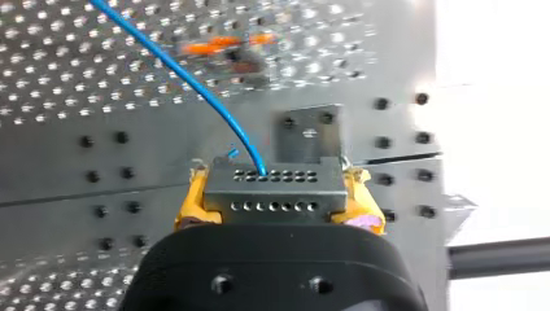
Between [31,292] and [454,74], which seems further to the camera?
[31,292]

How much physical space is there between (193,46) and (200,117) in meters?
0.06

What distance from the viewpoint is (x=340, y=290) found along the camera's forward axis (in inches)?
2.90

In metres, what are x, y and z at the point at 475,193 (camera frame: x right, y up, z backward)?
(0.175, -0.024, -0.346)

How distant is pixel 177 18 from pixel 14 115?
17.4cm

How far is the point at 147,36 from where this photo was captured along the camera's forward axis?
329 mm

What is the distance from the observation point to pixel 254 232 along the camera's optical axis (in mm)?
89

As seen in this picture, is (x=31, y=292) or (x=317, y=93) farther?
(x=31, y=292)

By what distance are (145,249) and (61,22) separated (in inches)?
8.19

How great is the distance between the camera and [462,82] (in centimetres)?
32.7

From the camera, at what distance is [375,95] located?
1.049ft

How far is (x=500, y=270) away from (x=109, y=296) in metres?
0.36

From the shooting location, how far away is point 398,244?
13.41 inches

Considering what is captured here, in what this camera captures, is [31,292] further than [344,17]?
Yes

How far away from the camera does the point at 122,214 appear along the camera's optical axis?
0.35 metres

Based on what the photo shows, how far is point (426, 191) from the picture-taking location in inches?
12.95

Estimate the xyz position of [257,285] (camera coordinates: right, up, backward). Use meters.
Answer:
(-0.004, -0.023, -0.075)
